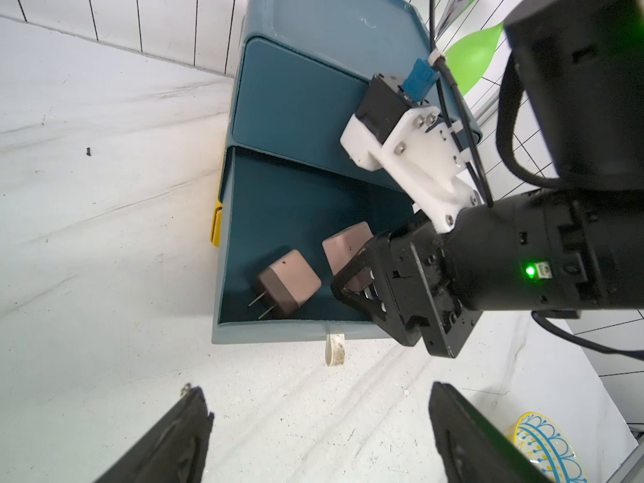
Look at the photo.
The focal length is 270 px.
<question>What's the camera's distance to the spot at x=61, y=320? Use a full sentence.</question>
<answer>From the lens, the spot at x=61, y=320 is about 0.221 metres away.</answer>
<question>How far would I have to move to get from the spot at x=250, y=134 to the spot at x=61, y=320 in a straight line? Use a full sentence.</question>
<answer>The actual distance between the spot at x=250, y=134 and the spot at x=61, y=320 is close to 0.219 metres.</answer>
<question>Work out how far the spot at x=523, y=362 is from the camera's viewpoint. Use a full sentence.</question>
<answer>The picture puts the spot at x=523, y=362 at a depth of 0.463 metres.</answer>
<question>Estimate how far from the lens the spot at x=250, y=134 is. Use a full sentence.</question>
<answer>The spot at x=250, y=134 is at a depth of 0.194 metres.</answer>
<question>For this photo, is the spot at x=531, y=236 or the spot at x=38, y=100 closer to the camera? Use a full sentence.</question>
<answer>Between the spot at x=531, y=236 and the spot at x=38, y=100, the lens is nearest to the spot at x=531, y=236.</answer>
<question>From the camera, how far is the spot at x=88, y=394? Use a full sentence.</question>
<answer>From where the picture was taken, the spot at x=88, y=394 is about 0.208 metres away.</answer>
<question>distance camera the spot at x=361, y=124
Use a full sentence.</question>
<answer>From where the picture was taken, the spot at x=361, y=124 is about 0.179 metres away.</answer>
